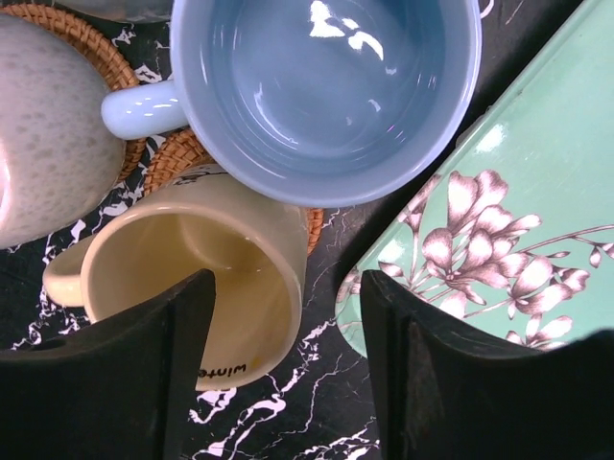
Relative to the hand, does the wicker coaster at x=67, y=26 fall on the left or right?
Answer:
left
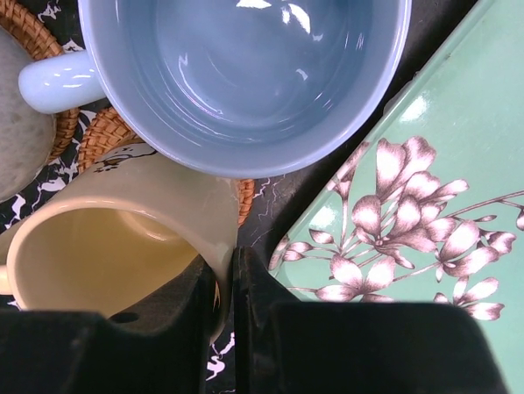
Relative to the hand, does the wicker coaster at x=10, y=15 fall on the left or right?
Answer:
left
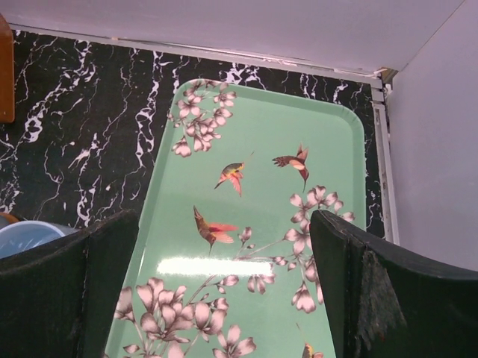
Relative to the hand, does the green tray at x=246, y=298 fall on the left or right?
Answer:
right
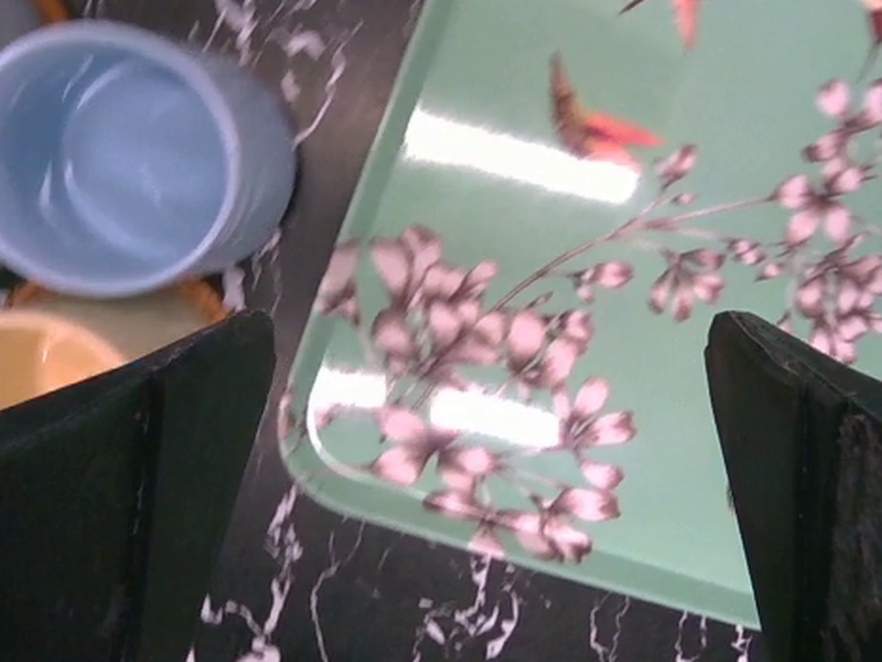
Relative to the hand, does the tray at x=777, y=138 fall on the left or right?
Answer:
right
